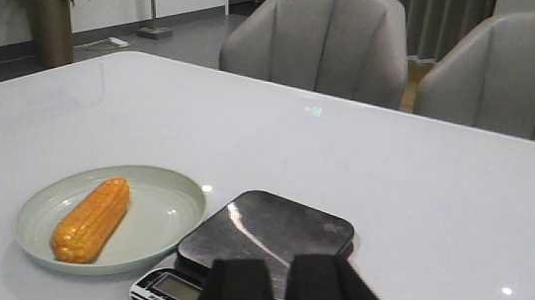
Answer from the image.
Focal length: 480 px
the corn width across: 44 mm
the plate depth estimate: 571 mm
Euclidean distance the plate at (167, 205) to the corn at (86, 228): 119 mm
